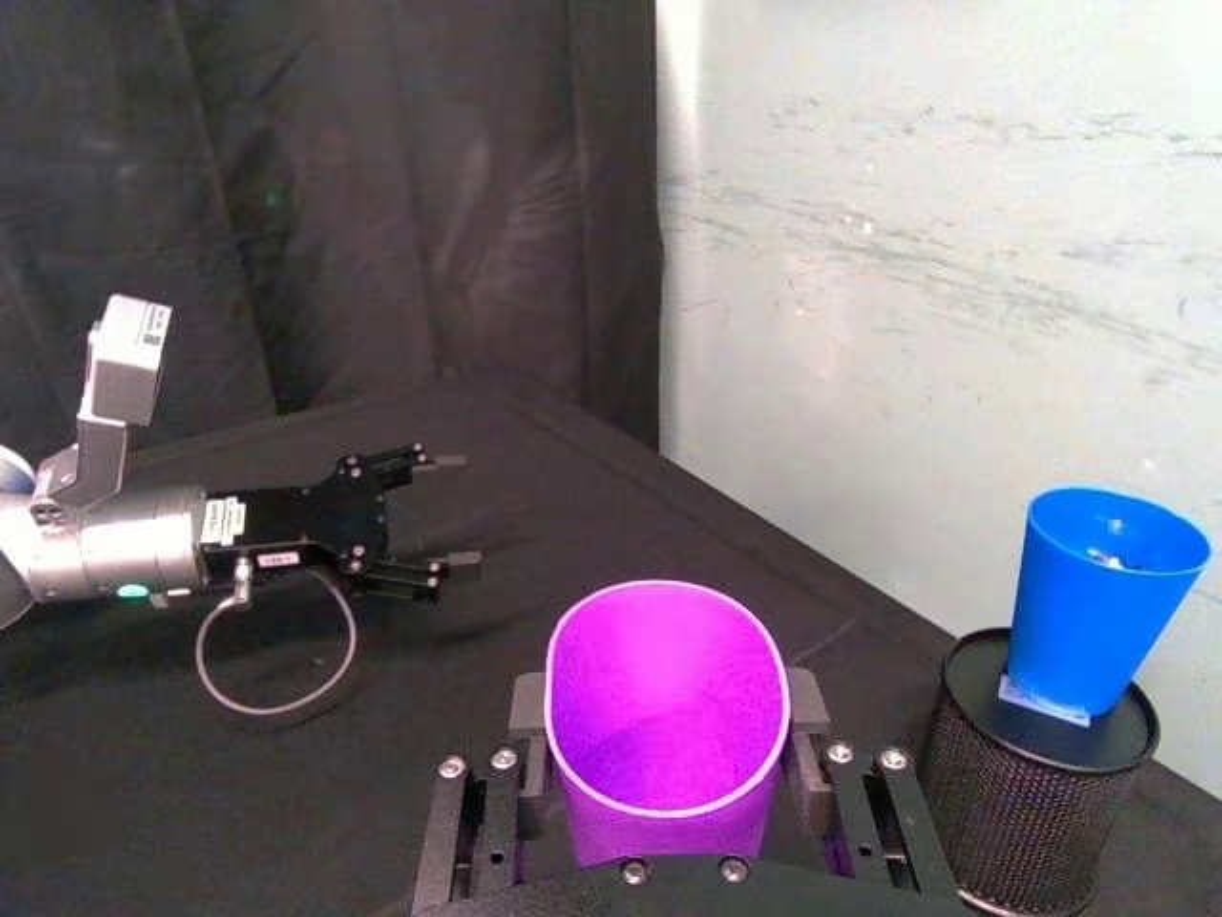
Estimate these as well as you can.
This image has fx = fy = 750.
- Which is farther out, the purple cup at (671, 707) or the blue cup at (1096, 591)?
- The blue cup
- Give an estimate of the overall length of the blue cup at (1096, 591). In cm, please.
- 9.8 cm
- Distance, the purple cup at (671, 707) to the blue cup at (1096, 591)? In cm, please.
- 19.9 cm
